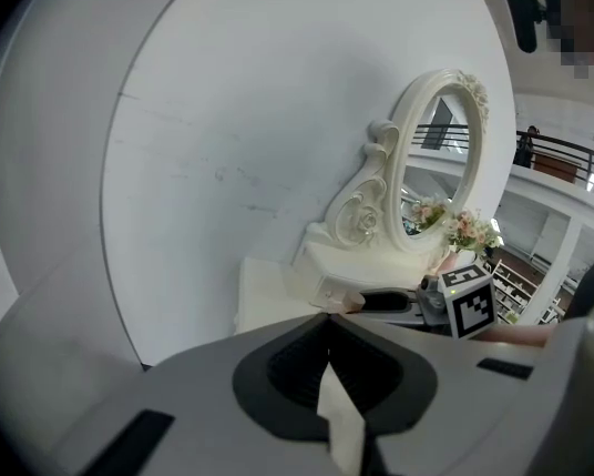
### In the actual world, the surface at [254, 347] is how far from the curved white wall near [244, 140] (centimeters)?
34

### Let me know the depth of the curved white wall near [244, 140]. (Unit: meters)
0.29

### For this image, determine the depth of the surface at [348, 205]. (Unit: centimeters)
36

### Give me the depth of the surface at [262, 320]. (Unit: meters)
0.26

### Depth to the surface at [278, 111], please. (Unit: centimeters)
28

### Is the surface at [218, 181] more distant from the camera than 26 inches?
no

